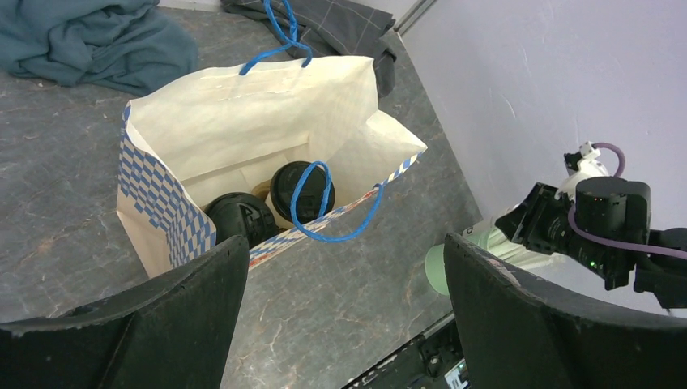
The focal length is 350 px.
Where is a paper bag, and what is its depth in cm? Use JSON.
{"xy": [225, 125], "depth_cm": 40.2}
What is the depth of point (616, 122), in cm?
67.9
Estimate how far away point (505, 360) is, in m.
0.089
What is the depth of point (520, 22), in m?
0.769
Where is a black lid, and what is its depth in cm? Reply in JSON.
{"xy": [287, 176], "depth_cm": 45.7}
